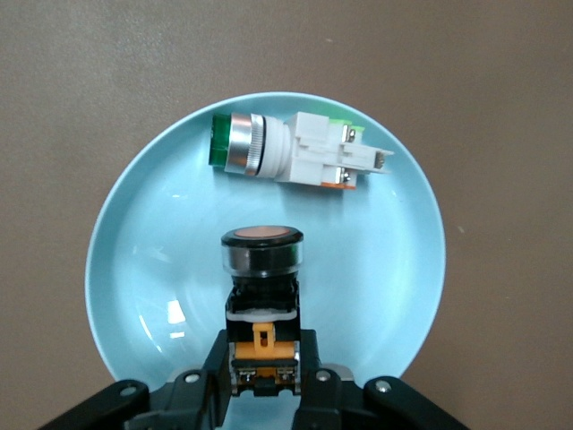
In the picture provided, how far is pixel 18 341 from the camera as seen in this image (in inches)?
6.49

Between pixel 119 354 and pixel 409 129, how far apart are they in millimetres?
196

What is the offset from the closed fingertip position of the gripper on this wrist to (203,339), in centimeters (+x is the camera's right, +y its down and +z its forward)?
(-3.6, 0.2, 2.1)

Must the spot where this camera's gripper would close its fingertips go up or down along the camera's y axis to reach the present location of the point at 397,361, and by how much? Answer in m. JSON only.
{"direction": "down", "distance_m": 0.022}

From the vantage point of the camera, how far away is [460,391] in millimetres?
241

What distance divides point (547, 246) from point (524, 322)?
57 millimetres

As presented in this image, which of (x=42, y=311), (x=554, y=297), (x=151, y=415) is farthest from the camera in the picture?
(x=554, y=297)

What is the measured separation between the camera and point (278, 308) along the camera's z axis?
0.460ft

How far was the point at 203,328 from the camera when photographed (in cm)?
18.5

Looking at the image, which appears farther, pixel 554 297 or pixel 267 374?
pixel 554 297

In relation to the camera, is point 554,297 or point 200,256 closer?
point 200,256

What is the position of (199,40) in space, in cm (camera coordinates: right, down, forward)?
(-4.4, -8.6, 16.6)

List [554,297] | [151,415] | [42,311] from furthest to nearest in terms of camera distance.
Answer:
[554,297], [42,311], [151,415]

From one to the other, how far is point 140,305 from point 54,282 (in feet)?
0.134

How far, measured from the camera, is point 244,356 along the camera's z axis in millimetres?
140

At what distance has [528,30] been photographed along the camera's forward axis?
0.213m

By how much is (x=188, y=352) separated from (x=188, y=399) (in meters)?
0.085

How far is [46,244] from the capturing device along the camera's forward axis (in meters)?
0.162

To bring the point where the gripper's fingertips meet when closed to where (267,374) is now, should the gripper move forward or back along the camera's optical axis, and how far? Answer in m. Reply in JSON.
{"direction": "back", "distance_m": 0.022}

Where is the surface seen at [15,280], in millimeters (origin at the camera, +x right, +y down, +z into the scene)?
(-128, 29, 161)

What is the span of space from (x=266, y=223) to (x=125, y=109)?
0.286ft

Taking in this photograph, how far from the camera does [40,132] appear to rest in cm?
15.5

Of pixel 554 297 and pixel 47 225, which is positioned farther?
pixel 554 297

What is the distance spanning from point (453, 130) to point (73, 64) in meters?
0.204

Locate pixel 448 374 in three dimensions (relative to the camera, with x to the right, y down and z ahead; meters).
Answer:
(0.109, 0.106, 0.236)

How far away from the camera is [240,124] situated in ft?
0.486

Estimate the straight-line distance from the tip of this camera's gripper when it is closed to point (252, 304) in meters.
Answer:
0.037
